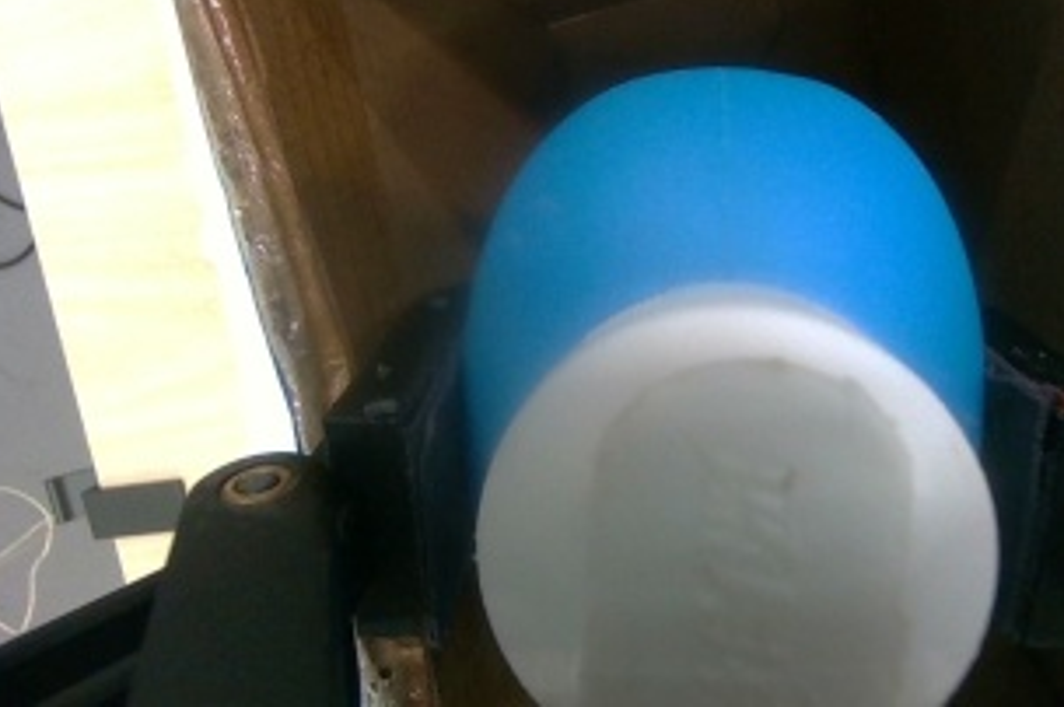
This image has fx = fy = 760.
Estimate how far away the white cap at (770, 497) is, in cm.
6.0
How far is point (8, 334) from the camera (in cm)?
105.8
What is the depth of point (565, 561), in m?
0.06
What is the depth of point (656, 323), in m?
0.06
